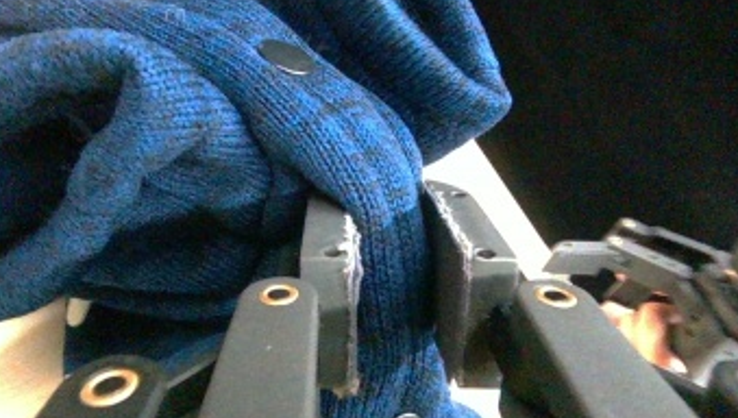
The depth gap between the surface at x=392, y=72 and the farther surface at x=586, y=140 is 1054 millimeters.
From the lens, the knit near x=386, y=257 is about 94 millimeters away.
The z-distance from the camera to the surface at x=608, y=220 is 1231 millimeters.
